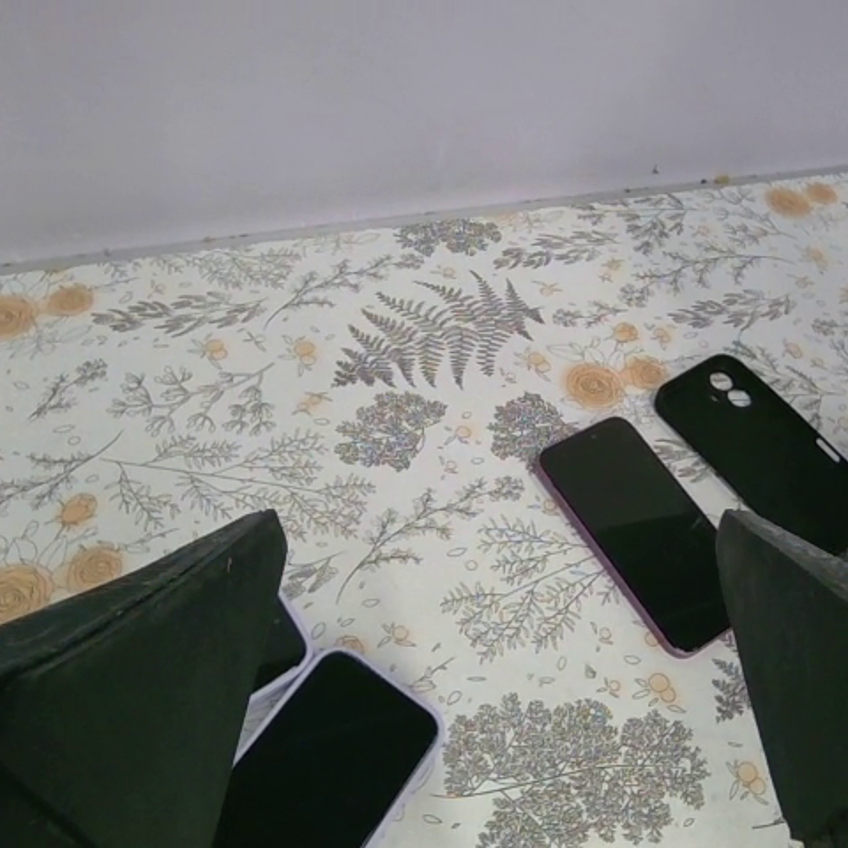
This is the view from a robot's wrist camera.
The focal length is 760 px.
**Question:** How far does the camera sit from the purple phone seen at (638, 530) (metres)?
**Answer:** About 0.443 metres

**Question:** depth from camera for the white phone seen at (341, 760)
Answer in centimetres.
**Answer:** About 35.1 centimetres

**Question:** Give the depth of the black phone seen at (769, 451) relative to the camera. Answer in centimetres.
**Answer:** About 49.3 centimetres

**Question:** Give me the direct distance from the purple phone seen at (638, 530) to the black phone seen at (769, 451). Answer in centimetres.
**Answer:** About 11.6 centimetres

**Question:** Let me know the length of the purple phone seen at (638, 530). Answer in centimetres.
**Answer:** About 14.4 centimetres

